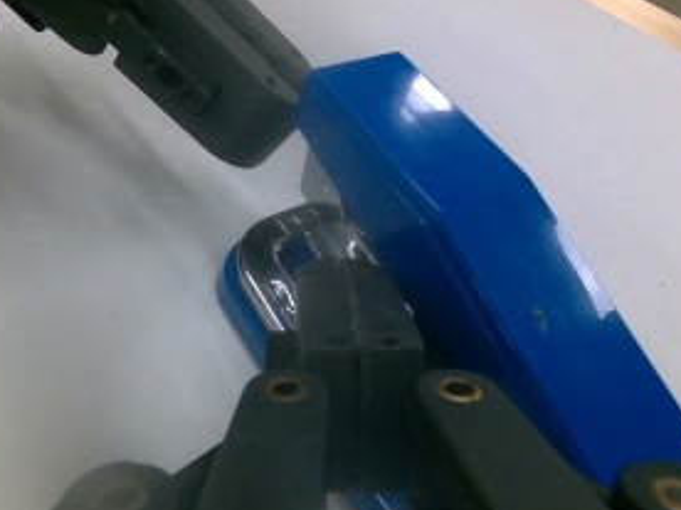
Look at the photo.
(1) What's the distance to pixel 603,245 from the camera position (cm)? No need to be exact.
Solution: 17
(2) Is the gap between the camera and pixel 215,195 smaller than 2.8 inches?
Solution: No.
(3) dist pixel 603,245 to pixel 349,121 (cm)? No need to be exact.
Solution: 11
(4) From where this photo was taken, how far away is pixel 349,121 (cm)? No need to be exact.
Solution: 10
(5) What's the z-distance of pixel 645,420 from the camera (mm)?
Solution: 80
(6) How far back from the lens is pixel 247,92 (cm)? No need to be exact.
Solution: 11
